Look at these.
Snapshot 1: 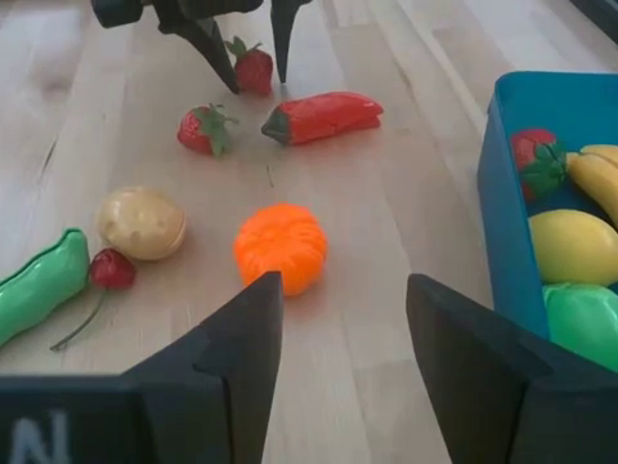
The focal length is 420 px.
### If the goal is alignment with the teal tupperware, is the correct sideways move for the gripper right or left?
Right

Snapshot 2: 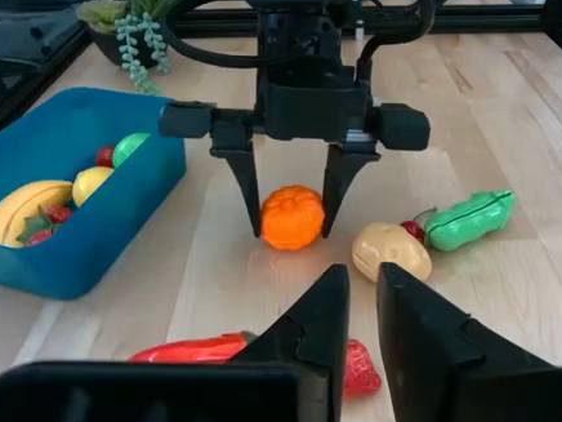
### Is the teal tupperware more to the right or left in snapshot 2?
Left

